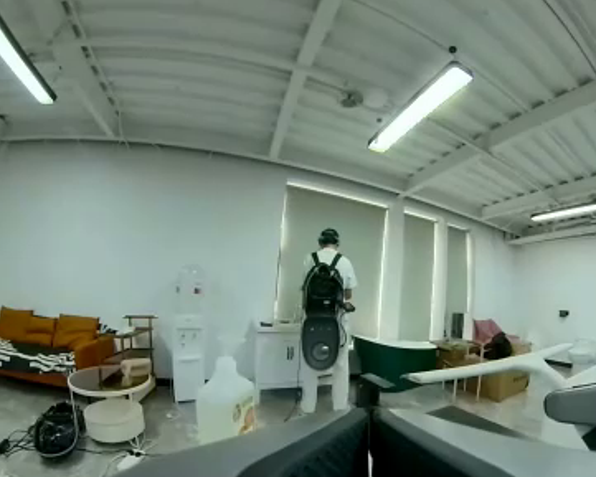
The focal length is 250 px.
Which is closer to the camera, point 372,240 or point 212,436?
point 212,436

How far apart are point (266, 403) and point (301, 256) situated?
1.94 meters

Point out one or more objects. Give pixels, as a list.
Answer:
- squeegee blade (487, 370)

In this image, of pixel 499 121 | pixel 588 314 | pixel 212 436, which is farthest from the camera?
pixel 588 314

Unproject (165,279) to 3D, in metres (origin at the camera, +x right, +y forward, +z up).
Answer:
(-1.647, 3.070, -0.454)

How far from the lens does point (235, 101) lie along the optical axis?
107.92 inches

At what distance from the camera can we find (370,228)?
3.88 m

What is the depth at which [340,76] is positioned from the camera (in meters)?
2.19

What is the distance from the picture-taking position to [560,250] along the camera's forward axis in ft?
11.02

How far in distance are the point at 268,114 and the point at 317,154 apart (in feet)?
3.09

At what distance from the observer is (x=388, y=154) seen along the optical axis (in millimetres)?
3287

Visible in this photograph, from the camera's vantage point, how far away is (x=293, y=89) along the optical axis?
220.9cm

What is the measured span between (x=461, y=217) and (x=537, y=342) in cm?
329.9

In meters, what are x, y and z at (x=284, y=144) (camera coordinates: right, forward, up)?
(-0.207, 3.478, 1.278)

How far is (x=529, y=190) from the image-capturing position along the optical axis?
3089 mm

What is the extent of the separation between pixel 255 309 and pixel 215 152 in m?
2.17

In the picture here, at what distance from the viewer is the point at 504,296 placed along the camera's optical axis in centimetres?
415.2
